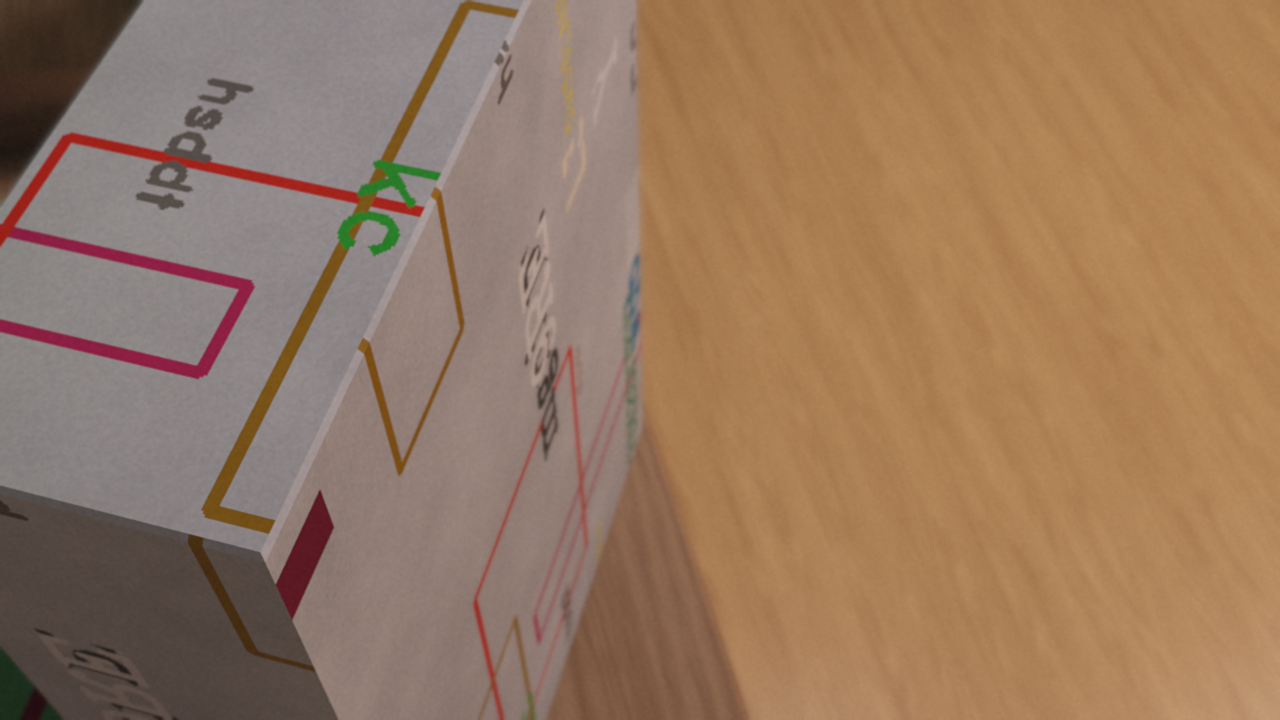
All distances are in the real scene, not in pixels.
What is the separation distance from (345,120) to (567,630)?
7.97 inches

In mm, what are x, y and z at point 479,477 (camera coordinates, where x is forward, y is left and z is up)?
(264, 29, -21)

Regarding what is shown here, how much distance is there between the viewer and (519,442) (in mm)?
288

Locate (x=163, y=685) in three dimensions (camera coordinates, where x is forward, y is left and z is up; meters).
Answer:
(0.226, 0.072, -0.049)

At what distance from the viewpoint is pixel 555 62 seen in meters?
0.253

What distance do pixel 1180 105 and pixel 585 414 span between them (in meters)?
1.146

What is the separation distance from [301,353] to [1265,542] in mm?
1040

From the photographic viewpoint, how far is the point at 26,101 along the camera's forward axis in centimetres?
48.4

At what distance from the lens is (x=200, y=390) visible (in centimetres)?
18.9

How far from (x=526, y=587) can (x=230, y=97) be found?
14.2cm

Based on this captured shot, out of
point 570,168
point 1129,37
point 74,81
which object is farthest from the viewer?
point 1129,37

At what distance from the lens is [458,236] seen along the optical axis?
0.221m

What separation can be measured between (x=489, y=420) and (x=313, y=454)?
0.080 m

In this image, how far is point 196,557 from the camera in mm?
180

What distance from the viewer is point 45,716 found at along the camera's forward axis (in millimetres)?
309

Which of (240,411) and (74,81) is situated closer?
(240,411)

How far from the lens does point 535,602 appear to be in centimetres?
33.8

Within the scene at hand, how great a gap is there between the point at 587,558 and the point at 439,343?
0.179 metres

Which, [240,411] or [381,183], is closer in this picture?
[240,411]

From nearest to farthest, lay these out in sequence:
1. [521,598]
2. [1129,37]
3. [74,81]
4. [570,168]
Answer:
1. [570,168]
2. [521,598]
3. [74,81]
4. [1129,37]

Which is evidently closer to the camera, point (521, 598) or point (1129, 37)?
point (521, 598)

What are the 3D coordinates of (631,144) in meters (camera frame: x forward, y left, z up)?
(0.331, 0.002, 0.048)

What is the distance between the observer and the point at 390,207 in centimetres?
20.6
